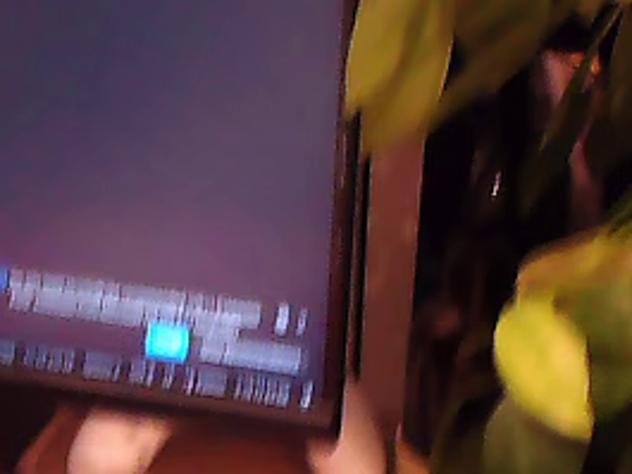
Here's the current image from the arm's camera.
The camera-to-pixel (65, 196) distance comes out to 0.398 m.
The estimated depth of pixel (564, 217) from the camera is 0.455 m.
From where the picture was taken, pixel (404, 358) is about 0.545 m away.
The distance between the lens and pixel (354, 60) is 0.348 m.
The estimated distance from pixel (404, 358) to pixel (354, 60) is 0.231 m.
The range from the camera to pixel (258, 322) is 0.397 m.
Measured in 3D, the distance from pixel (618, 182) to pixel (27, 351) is 0.243 m.
